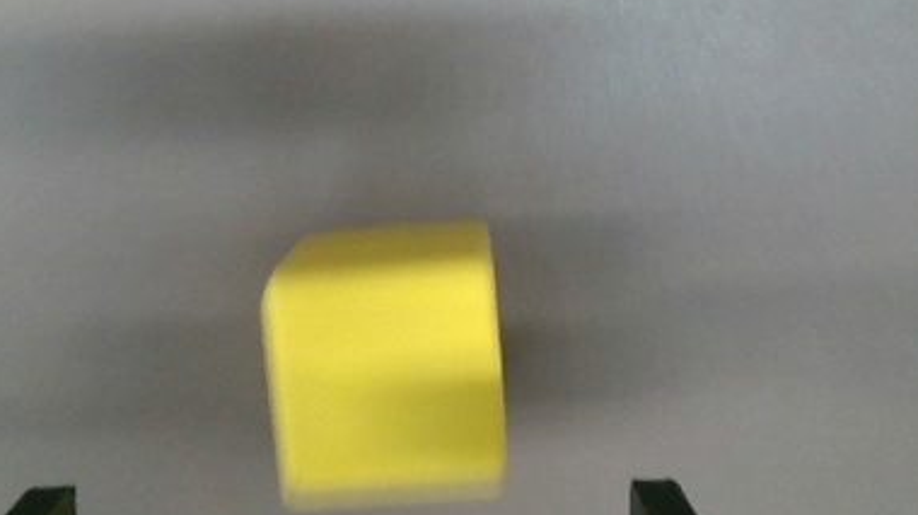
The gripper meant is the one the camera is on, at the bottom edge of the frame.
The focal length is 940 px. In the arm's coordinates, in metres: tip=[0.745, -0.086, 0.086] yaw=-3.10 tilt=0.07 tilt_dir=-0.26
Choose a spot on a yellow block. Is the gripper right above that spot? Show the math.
Yellow block: at (380, 313)
Where the gripper would land: (378, 414)
Error right in the picture: about 0.001 m
Error up in the picture: about 0.023 m
Picture right, in the arm's axes = (cos(yaw), sin(yaw)) = (cos(-3.10), sin(-3.10)) = (-0.999, -0.042)
Picture up, in the arm's axes = (-sin(yaw), cos(yaw)) = (0.042, -0.999)
Move = error right * picture right + error up * picture up = 0.001 * (-0.999, -0.042) + 0.023 * (0.042, -0.999) = (0.000, -0.023) m
Goal = tip + move = (0.745, -0.086) + (0.000, -0.023) = (0.745, -0.109) m
Length of the move = sqrt(0.000^2 + (-0.023)^2) = 0.023 m
Lined up (within 0.02 m)? 0.023 >= 0.02, so no
